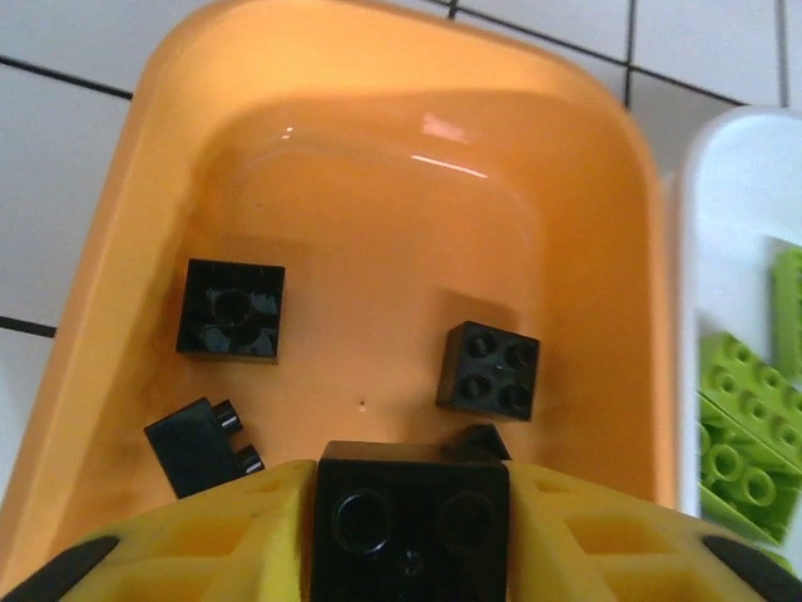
What's the camera depth reading for the small square black plastic brick located at <232, 300>? Roughly is fine.
Answer:
164 mm
Wider than 10 mm? I mean the small square black plastic brick located at <232, 300>. Answer yes or no.
Answer:
Yes
Depth to the orange tray located at <435, 174>, please. Roughly is fine.
Answer:
214 mm
For the log: distance between the white plastic tray located at <739, 181> and the small square black plastic brick located at <232, 300>? Roughly is fine.
Answer:
218 mm
please estimate depth for the white plastic tray located at <739, 181>
Roughly is fine.
Answer:
215 mm
